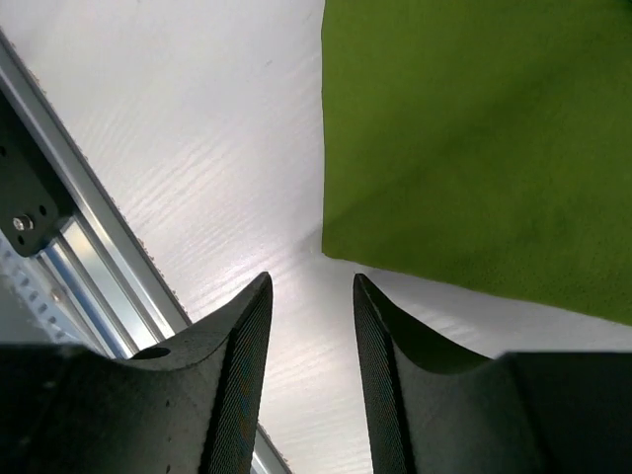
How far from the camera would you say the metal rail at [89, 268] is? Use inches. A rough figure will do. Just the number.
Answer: 9
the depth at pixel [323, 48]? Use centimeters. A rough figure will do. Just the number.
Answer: 13
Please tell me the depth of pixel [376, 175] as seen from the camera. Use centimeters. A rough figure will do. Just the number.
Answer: 14
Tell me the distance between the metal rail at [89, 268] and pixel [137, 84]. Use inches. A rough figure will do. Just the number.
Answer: 5
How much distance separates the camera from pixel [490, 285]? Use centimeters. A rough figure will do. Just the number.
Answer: 13
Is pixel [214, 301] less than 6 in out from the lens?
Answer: no
